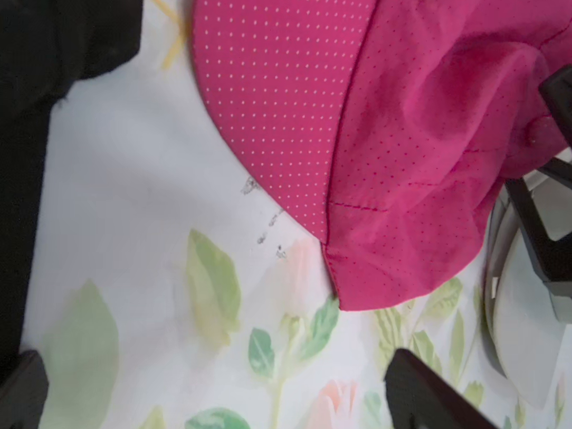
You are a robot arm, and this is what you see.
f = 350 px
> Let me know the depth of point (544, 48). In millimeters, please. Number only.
213
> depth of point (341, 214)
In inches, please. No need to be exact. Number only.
6
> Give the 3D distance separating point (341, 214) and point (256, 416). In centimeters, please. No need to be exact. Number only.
8
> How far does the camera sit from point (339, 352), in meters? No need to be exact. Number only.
0.19
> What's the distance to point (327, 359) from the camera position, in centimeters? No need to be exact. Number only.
18
